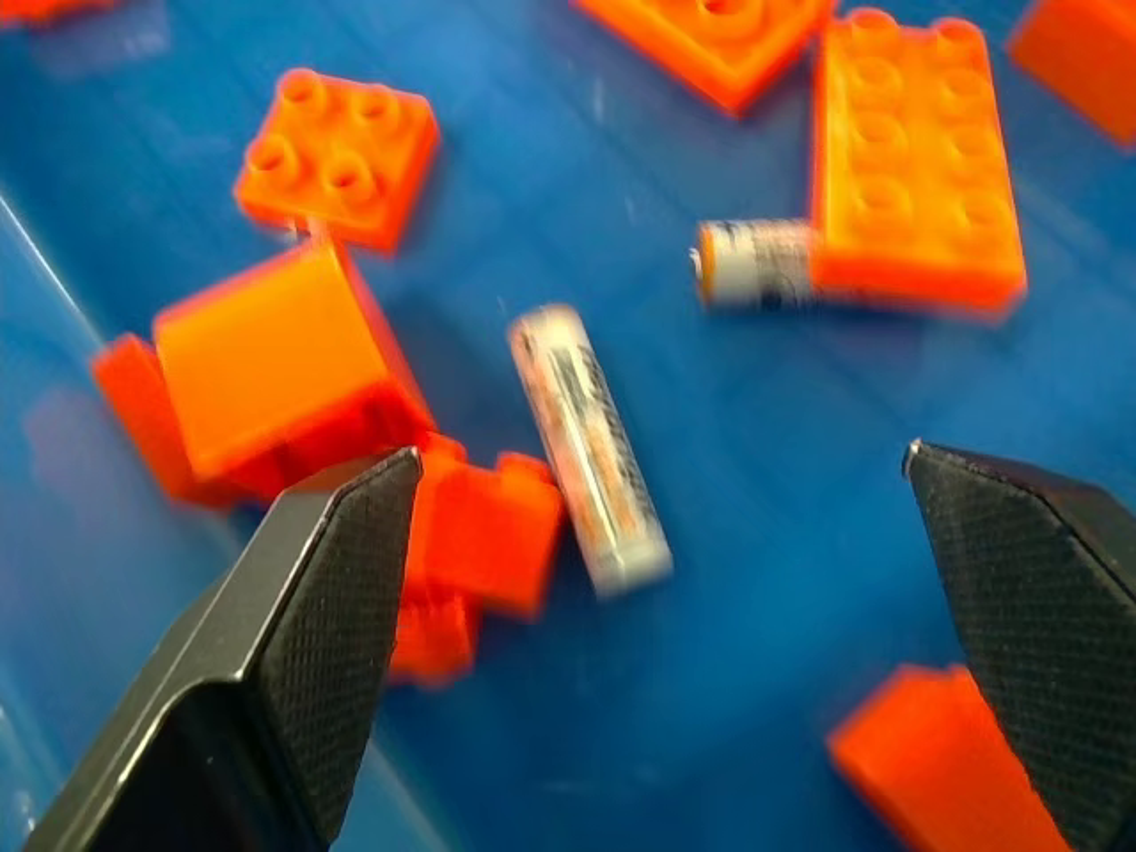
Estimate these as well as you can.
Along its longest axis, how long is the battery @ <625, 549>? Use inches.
2.0
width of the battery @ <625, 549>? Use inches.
0.5
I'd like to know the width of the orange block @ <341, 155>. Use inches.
1.3
